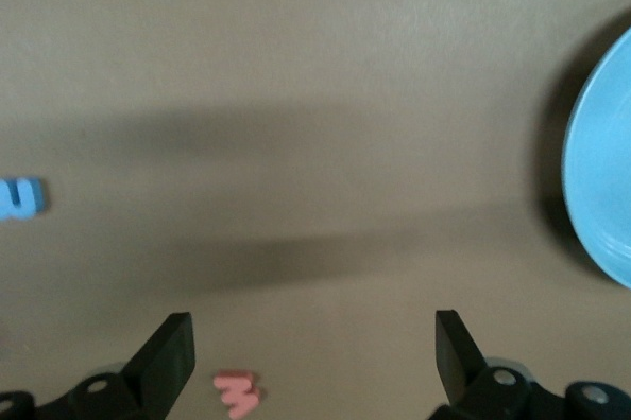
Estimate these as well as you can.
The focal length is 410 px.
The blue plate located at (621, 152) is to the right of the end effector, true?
Yes.
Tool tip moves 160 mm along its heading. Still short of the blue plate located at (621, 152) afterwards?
No.
